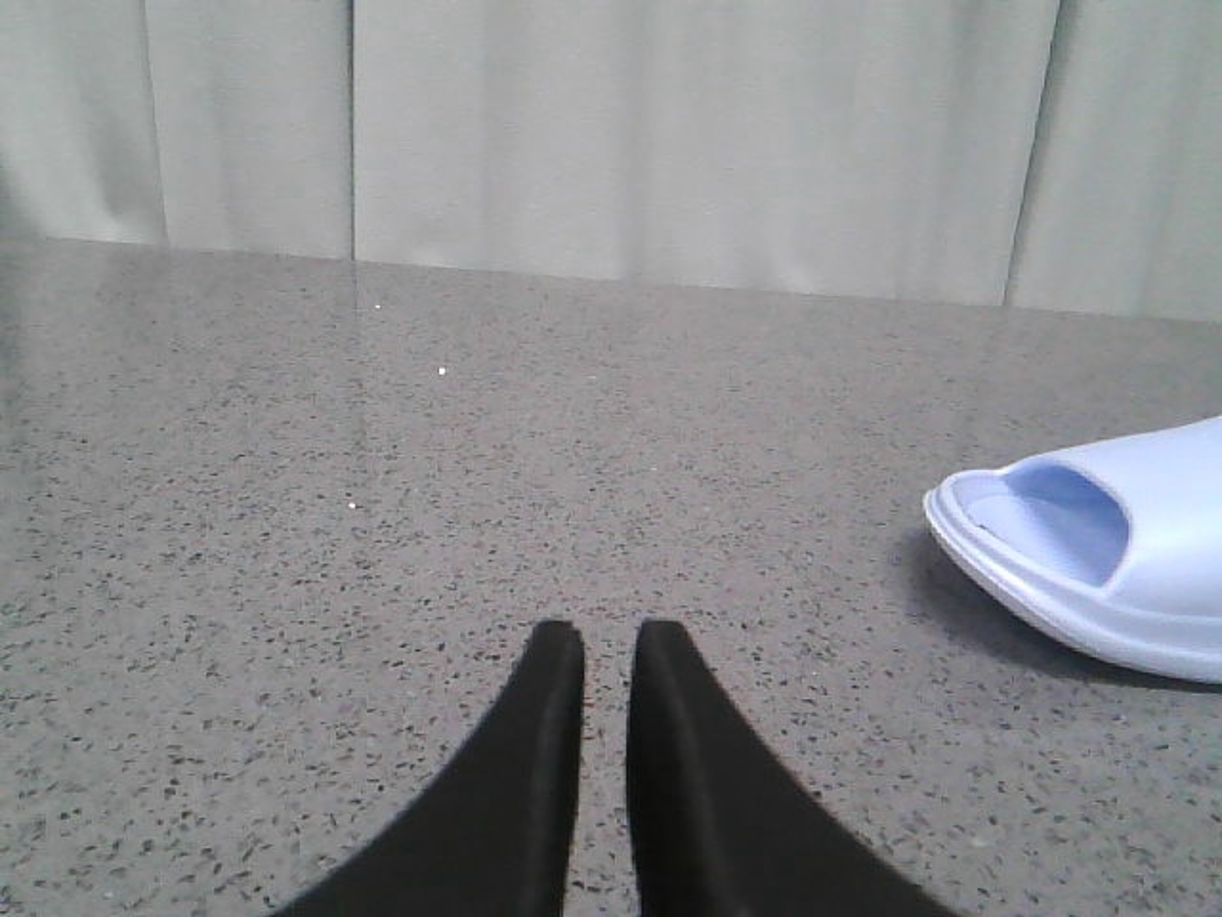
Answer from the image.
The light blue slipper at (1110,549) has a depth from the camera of 11.1 in.
